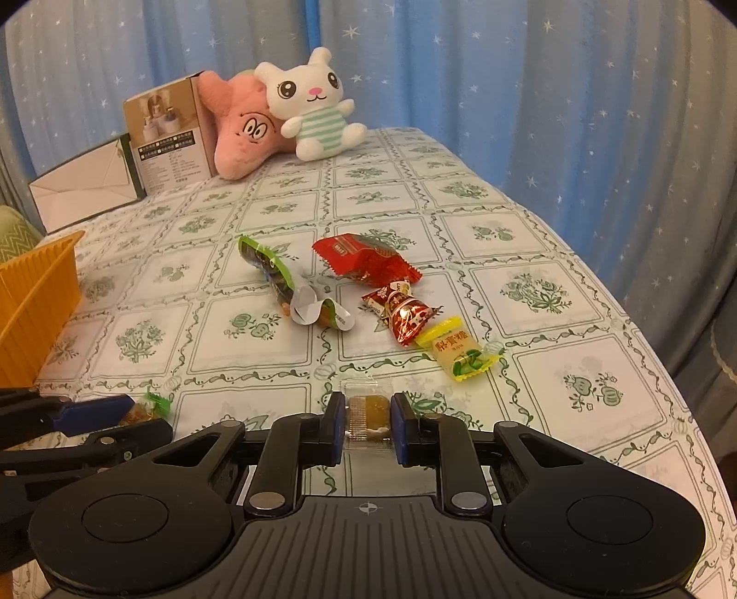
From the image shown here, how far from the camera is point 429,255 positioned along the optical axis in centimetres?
27.4

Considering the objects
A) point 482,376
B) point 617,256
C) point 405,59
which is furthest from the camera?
point 617,256

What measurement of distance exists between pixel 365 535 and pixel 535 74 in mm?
805

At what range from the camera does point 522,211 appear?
32.3cm

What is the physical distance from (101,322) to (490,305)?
327 millimetres

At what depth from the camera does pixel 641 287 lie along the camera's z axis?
2.564 feet

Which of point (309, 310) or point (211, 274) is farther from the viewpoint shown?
point (211, 274)

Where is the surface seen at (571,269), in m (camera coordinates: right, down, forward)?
(0.168, -0.041, 0.247)

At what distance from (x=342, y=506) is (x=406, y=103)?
738mm

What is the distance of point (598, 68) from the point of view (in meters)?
0.47

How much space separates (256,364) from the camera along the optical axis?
203 mm

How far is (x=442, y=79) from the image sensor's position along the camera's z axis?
1.927 ft

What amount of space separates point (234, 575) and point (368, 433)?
98 mm

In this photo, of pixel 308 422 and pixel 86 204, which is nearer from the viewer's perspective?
pixel 308 422

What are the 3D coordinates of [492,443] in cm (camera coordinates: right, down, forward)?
(3.4, 3.4, 8.5)

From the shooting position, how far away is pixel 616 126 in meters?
0.56

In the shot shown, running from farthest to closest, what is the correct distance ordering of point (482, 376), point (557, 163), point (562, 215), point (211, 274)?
1. point (562, 215)
2. point (557, 163)
3. point (211, 274)
4. point (482, 376)

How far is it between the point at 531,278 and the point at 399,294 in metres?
0.11

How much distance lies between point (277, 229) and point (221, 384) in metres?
0.18

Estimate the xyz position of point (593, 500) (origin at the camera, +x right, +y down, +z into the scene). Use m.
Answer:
(0.044, 0.035, 0.049)

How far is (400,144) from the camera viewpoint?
0.52m

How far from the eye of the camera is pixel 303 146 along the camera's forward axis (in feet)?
1.45

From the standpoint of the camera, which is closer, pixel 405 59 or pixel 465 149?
pixel 405 59
